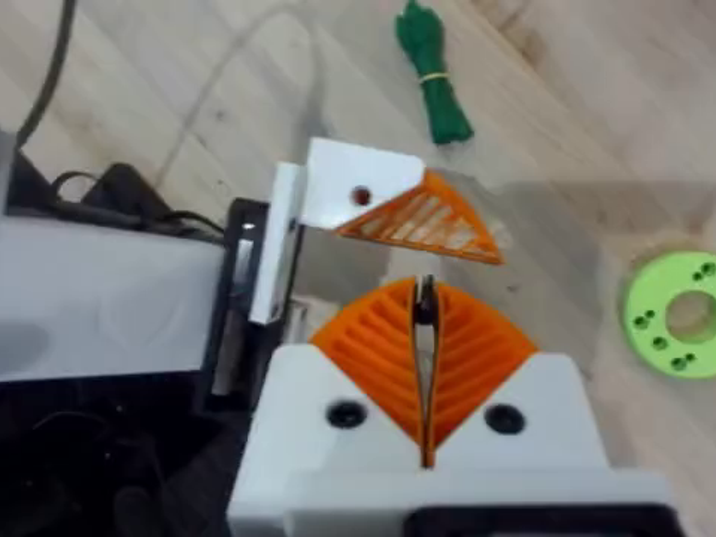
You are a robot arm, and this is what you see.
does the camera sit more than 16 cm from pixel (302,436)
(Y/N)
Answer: N
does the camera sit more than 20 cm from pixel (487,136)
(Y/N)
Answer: Y
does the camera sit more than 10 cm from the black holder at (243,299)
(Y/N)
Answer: Y
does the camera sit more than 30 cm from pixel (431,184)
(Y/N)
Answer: N
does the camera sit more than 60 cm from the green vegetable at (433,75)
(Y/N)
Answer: N
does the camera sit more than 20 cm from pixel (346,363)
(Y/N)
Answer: N
